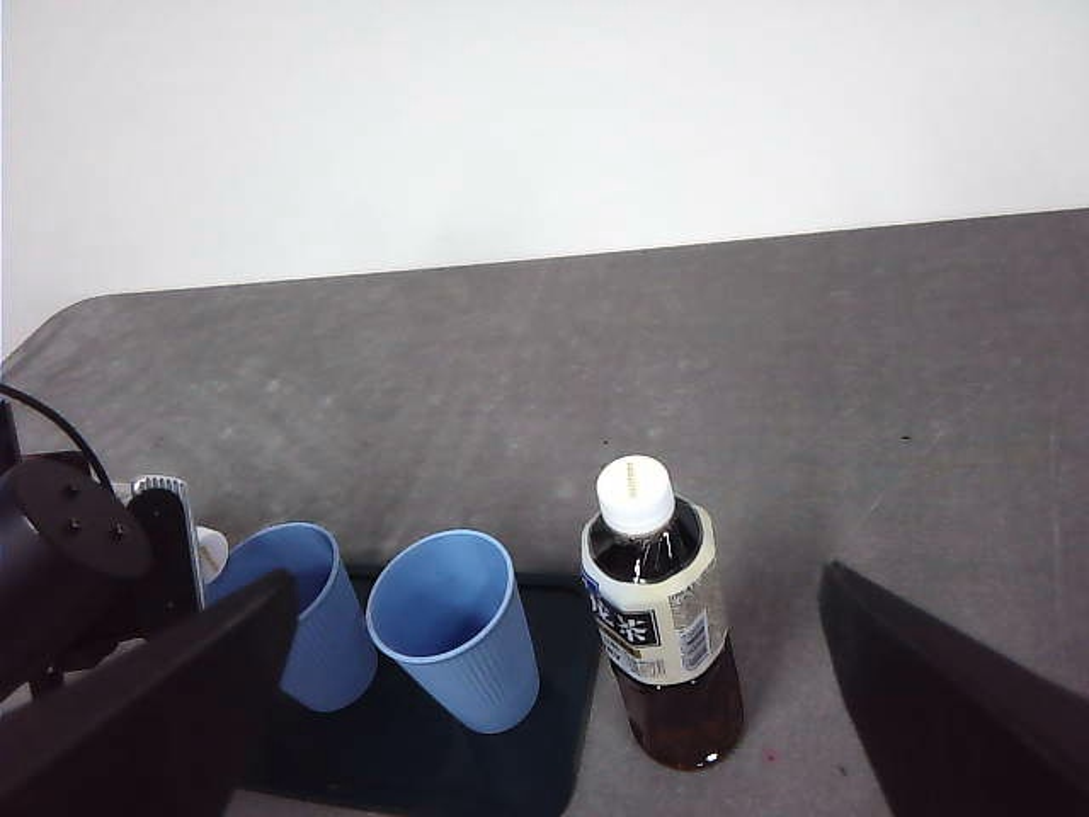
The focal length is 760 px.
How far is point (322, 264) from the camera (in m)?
0.90
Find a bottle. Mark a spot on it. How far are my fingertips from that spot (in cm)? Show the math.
Where the fingertips would meet: pixel (564, 590), depth ≈ 12.3 cm
Bottle: pixel (649, 545), depth ≈ 31.7 cm
Forward = object depth − fingertip depth = 31.7 − 12.3 = 19.4 cm
Right of the fingertips ≈ 3.7 cm
Down from the fingertips ≈ 2.8 cm
Straight-line distance = √(forward² + right² + down²) = √(19.4² + 3.7² + 2.8²) = 19.9 cm
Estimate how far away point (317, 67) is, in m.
0.75
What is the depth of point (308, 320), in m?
0.85
